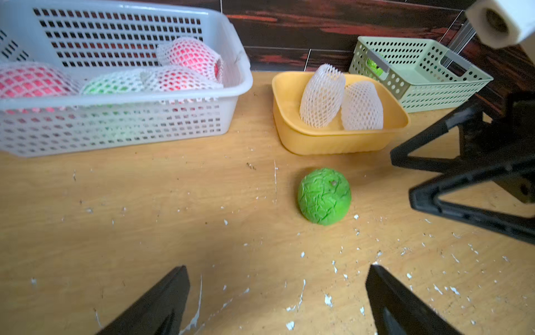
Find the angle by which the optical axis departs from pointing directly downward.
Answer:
approx. 37 deg
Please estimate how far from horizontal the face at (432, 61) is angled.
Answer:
approx. 86 deg
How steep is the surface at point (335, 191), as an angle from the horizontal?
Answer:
approx. 10 deg
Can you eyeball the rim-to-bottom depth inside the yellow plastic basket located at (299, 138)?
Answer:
approx. 57 millimeters
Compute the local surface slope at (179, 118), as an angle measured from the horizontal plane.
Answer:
approx. 75 deg
